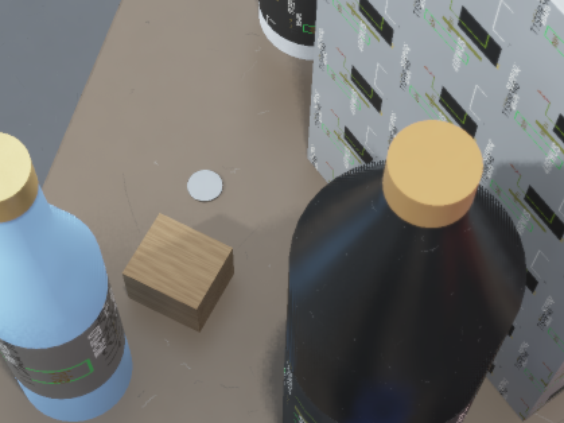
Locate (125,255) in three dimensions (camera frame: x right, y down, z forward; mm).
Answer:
(-88, 25, 710)

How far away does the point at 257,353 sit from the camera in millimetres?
685

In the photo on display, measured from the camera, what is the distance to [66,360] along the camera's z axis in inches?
22.96

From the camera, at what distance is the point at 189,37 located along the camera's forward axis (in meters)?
0.78

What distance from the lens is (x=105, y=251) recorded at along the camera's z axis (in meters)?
0.71

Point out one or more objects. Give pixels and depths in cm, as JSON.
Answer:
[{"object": "block", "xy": [179, 272], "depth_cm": 66.8}, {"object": "coin", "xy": [205, 186], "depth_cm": 72.8}]

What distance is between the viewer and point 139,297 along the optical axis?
0.69m

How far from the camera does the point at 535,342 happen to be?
0.60 metres

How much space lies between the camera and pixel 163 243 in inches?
26.59

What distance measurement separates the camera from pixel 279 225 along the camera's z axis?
720 mm

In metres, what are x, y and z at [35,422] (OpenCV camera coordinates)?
(-0.131, 0.112, 0.667)

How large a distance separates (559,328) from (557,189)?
0.312 feet
